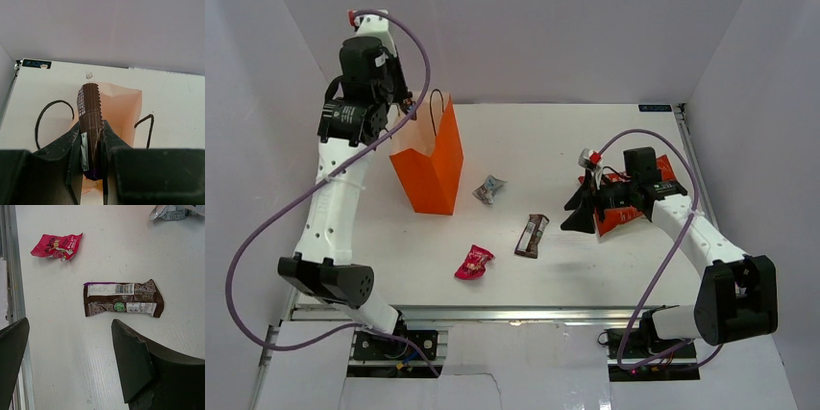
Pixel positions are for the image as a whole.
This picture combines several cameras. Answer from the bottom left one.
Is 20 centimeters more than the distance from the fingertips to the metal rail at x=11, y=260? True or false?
false
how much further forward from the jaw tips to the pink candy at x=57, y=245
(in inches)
about 10.1 inches
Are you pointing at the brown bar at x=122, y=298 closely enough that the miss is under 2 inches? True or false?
false
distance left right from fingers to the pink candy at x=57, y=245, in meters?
0.040 meters left
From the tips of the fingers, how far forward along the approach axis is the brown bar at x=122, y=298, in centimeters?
about 10.5 centimeters
